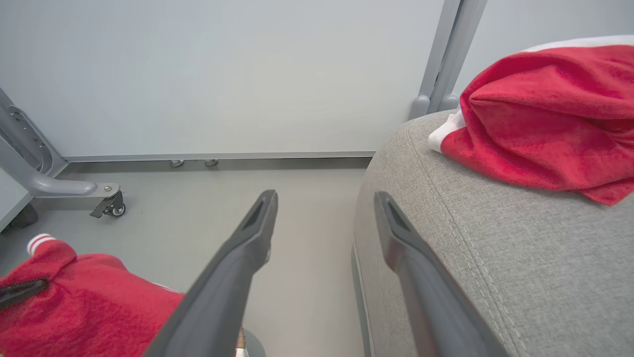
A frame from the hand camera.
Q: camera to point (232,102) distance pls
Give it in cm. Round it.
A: 57 cm.
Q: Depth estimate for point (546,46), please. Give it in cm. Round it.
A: 18 cm.
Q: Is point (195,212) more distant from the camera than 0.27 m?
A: Yes.
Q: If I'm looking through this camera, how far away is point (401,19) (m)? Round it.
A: 0.46 m.
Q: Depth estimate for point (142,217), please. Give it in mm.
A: 610 mm.
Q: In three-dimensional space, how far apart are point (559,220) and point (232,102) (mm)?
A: 584 mm.
